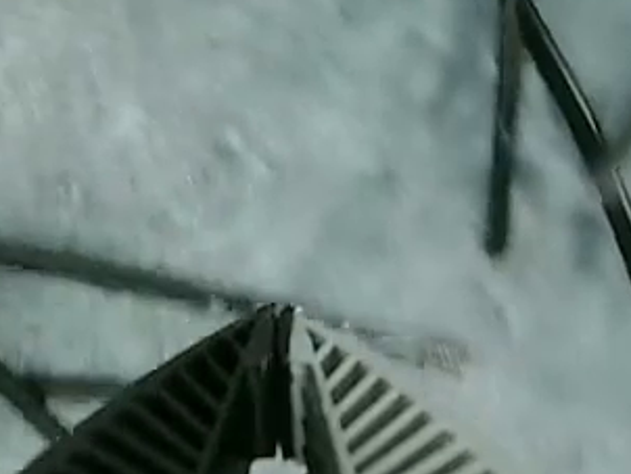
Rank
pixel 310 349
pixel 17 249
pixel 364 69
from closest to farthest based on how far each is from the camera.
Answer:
pixel 310 349 < pixel 364 69 < pixel 17 249

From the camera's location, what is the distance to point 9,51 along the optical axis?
18.1cm

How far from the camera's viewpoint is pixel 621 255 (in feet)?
0.605

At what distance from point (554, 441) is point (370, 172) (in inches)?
2.82

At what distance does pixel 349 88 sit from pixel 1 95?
6.8cm

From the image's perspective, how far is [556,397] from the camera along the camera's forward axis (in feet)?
0.650

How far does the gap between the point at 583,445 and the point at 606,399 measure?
0.040 feet

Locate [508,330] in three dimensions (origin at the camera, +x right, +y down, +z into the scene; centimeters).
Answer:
(3.9, 1.9, 19.3)

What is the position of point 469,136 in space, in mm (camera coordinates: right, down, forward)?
(29, -19, 178)

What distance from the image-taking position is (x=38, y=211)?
193mm

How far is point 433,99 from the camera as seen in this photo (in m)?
0.176

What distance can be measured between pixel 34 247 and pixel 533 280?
0.102m

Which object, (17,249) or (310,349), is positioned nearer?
(310,349)

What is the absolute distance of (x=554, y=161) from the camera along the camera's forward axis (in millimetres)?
178

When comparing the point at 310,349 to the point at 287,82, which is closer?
the point at 310,349

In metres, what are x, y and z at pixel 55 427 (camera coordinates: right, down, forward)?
(-0.057, 0.042, 0.211)

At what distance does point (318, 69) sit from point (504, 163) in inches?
1.56

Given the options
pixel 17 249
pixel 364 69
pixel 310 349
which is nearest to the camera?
pixel 310 349

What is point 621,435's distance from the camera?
20.0 cm

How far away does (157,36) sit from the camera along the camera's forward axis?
0.580ft

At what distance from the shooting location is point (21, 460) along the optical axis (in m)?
0.216

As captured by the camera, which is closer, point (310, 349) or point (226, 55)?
point (310, 349)

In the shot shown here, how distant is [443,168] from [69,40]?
0.075 m
